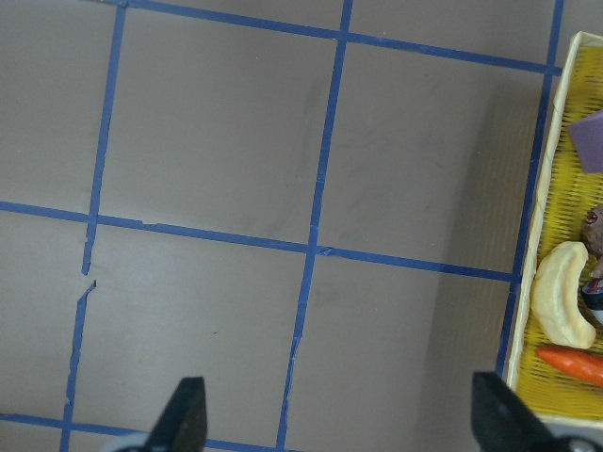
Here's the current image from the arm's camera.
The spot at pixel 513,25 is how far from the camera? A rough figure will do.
It's roughly 48 centimeters from the lens.
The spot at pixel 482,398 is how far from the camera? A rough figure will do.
It's roughly 14 centimeters from the lens.
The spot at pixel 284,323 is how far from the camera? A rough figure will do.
It's roughly 49 centimeters from the lens.
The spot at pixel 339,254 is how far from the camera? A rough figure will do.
It's roughly 49 centimeters from the lens.
